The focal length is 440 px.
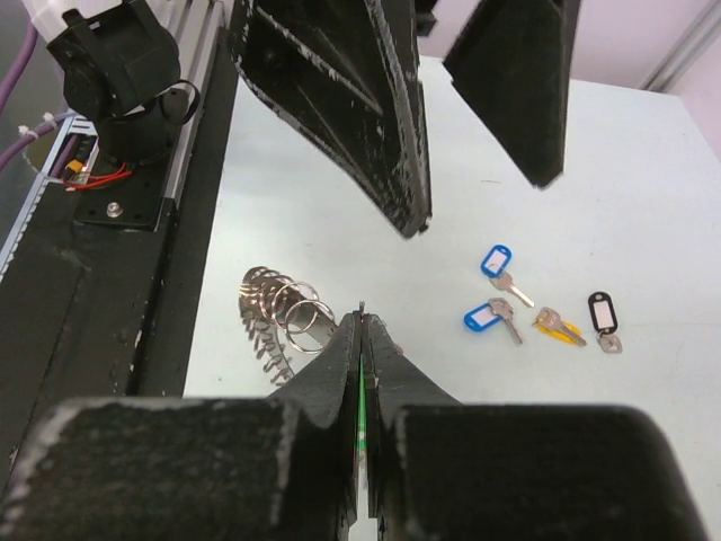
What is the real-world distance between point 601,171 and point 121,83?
563 millimetres

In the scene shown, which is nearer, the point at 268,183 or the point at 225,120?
the point at 268,183

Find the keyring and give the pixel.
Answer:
[295, 318]

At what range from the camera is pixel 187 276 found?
0.411m

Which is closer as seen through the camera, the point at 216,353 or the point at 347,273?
the point at 216,353

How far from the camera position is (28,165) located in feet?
1.420

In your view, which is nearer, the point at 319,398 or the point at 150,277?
the point at 319,398

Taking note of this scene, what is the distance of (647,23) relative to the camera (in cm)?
66.4

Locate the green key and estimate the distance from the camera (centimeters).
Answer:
(362, 391), 8.7 centimeters

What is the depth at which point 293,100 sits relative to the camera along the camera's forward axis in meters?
0.147

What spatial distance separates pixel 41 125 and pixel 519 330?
1.751 ft

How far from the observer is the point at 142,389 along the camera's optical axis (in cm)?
35.3

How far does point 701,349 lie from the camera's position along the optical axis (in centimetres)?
46.3

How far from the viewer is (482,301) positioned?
446mm

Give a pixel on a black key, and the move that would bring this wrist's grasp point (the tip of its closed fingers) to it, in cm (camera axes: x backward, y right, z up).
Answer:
(603,308), offset (-30.8, 25.0, -2.0)

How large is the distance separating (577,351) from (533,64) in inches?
13.64

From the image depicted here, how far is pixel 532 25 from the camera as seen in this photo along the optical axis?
0.160 meters

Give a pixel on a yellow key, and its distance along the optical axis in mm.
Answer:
[554, 327], 440 mm

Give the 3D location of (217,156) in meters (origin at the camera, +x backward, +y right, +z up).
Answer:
(-0.491, -0.165, 0.131)

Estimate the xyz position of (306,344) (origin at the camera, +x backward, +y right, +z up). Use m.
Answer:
(-0.393, -0.052, -0.063)

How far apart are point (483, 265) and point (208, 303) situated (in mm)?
277
